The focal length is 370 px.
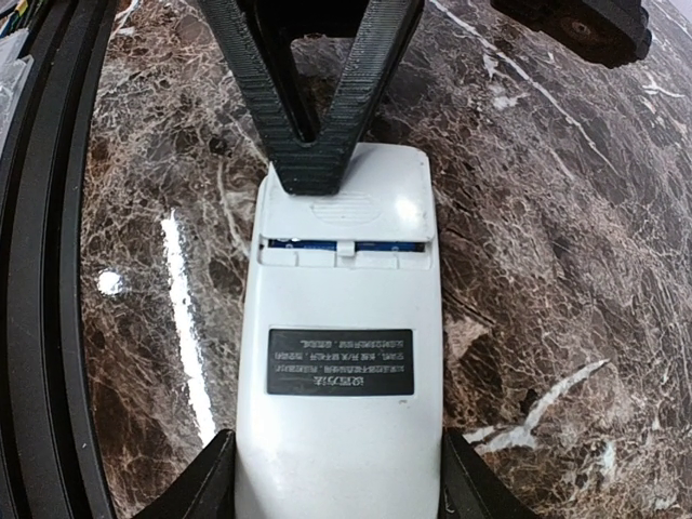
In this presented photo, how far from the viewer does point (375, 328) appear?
0.305 feet

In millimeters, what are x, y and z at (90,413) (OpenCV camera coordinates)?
(-81, 51, 97)

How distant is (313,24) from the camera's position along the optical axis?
0.115 m

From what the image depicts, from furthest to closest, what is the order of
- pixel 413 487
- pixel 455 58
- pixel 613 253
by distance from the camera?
pixel 455 58 → pixel 613 253 → pixel 413 487

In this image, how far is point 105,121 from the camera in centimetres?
14.2

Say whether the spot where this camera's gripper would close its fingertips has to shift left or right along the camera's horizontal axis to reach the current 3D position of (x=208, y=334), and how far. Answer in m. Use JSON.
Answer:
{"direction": "left", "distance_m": 0.041}

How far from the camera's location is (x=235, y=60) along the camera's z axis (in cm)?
8.5

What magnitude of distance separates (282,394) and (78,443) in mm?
78

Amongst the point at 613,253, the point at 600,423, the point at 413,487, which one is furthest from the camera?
the point at 613,253

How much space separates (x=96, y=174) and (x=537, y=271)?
0.180 metres

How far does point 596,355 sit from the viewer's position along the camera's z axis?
0.368 feet

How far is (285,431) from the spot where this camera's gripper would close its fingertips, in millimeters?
19

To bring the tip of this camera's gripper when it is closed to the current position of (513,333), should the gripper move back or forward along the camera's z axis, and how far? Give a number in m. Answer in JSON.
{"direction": "forward", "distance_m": 0.021}

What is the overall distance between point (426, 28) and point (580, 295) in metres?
0.159

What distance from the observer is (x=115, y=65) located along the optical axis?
15.7 centimetres

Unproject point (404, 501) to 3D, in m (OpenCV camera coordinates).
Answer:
(0.017, 0.059, 0.077)

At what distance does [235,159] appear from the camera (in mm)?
135

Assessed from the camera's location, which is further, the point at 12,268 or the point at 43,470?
the point at 12,268

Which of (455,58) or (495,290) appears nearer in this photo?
(495,290)

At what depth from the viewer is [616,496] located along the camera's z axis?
9.1 centimetres

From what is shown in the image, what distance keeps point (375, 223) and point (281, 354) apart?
43 millimetres

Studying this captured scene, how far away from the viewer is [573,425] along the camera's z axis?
10.3 cm

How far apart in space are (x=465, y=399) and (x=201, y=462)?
0.259ft

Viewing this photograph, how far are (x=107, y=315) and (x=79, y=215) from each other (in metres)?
0.046

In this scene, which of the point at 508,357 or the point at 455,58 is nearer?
the point at 508,357

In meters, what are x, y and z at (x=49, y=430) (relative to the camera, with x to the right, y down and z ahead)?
(-0.099, 0.059, 0.092)

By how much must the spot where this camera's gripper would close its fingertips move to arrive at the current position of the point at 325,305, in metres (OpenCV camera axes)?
(-0.003, -0.040, 0.002)
